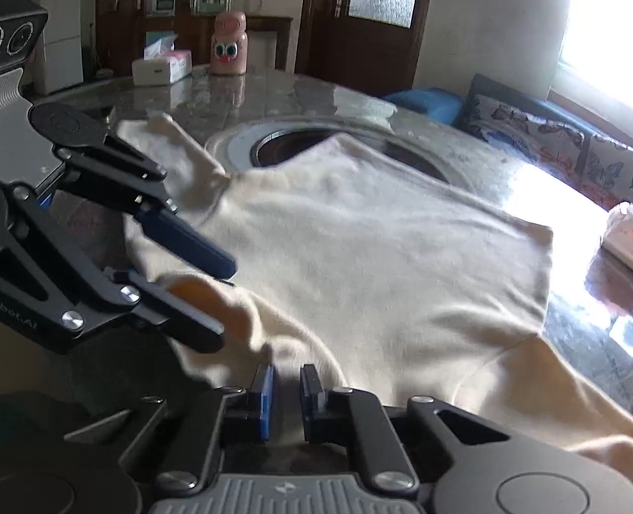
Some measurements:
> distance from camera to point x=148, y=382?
164 mm
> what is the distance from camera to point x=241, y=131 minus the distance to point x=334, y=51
-1868 mm
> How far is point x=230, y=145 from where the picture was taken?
409 mm
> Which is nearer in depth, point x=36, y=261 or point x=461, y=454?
Point x=461, y=454
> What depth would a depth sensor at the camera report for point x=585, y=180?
1415 mm
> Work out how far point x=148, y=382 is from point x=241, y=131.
364 mm
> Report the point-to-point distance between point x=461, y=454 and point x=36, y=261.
149 mm
